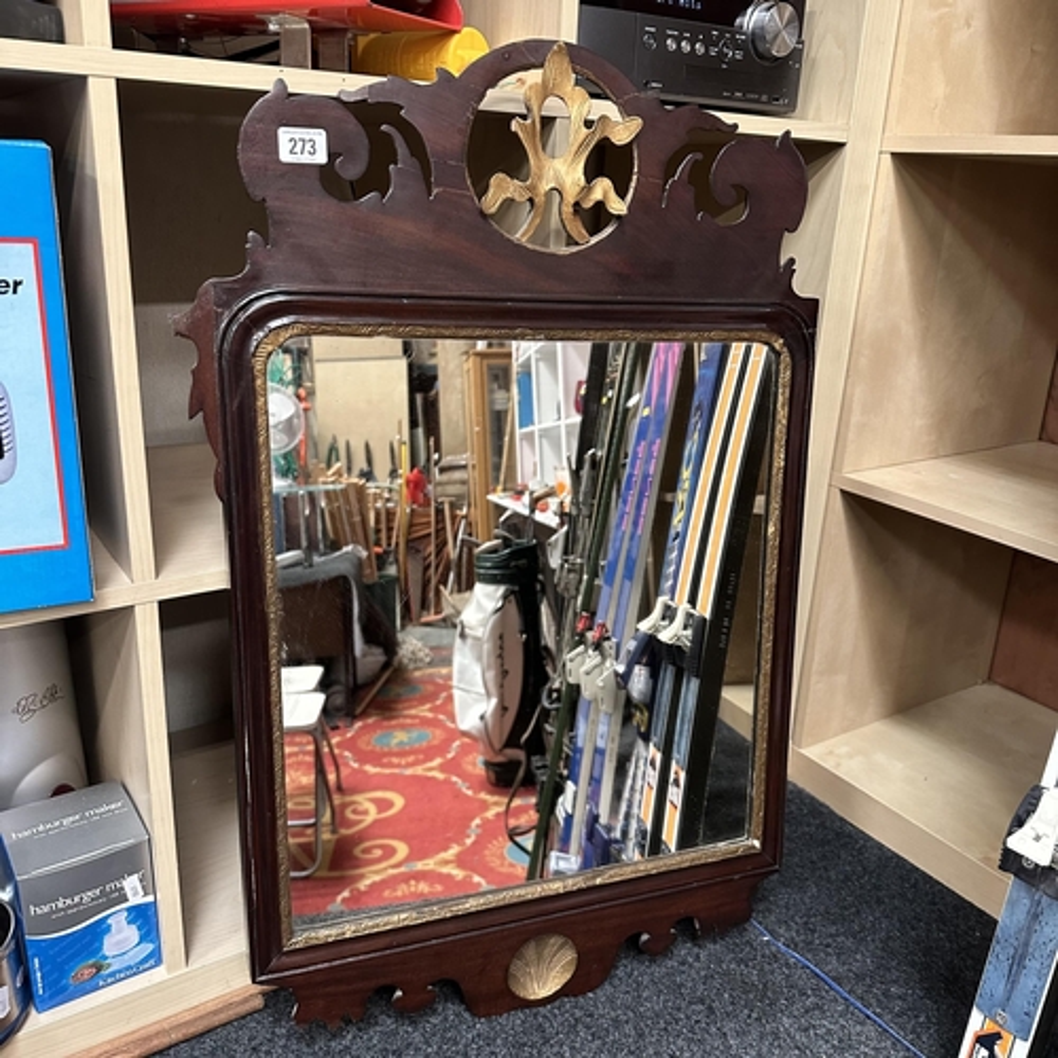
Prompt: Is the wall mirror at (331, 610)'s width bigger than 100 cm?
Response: No.

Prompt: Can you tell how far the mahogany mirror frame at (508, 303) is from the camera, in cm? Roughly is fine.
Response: 130 cm.

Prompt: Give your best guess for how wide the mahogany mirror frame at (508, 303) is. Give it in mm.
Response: 510 mm.

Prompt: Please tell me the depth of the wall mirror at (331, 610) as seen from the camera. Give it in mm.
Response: 1375 mm.

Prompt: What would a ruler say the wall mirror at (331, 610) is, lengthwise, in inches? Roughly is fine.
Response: 35 in.

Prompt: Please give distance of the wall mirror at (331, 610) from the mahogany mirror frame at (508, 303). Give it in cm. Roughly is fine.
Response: 33 cm.

